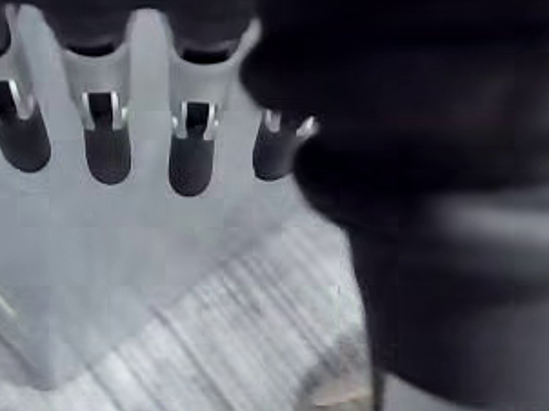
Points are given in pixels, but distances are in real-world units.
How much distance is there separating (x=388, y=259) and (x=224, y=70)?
122mm

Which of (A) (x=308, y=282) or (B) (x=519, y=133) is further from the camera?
(A) (x=308, y=282)

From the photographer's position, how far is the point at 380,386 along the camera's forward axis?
107 millimetres

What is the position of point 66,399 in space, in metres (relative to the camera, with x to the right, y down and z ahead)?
(-0.240, 0.224, 0.580)

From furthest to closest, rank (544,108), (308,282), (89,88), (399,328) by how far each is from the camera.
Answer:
1. (308,282)
2. (89,88)
3. (399,328)
4. (544,108)

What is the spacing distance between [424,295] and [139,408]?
1.996ft

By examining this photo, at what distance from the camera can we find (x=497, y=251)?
0.190 ft

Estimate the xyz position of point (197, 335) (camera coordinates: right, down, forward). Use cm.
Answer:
(-9.8, 16.4, 66.6)

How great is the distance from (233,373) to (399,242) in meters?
0.634

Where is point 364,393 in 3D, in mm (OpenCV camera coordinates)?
(113, 241, 700)

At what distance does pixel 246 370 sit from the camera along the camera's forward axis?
0.665m

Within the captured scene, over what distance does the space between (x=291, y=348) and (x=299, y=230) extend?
0.175 meters

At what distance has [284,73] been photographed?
62mm

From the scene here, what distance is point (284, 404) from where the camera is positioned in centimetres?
65.9

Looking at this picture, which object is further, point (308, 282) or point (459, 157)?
point (308, 282)

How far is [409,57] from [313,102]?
0.035 ft

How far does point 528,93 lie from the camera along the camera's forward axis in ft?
0.172

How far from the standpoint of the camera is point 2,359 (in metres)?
0.578

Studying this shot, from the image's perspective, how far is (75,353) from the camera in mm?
605

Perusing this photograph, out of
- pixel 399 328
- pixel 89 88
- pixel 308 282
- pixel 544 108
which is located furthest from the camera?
pixel 308 282

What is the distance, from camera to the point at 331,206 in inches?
2.61

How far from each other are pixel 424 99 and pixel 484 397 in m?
0.060
